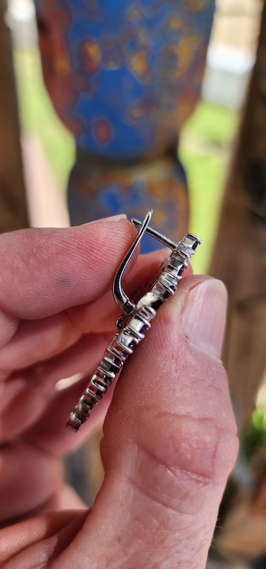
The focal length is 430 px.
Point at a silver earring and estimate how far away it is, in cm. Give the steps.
Pixel: (135, 313)
Endpoints: (75, 429), (188, 233)
Span in pixels = √((188 − 75)² + (429 − 233)²) = 226 px
Real span ≈ 3.5 cm
Distance from the camera = focal length × real span ÷ span in pixels = 430 × 3.5 ÷ 226 = 6.7 cm
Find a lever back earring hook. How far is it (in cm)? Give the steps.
Pixel: (122, 267)
Endpoints: (119, 306), (149, 209)
Span in pixels = √((149 − 119)² + (306 − 209)²) = 102 px
Real span ≈ 1.7 cm
Distance from the camera = focal length × real span ÷ span in pixels = 430 × 1.7 ÷ 102 = 7.2 cm
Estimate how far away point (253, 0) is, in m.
0.10
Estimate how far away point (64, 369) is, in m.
0.10
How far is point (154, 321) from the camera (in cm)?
6.6
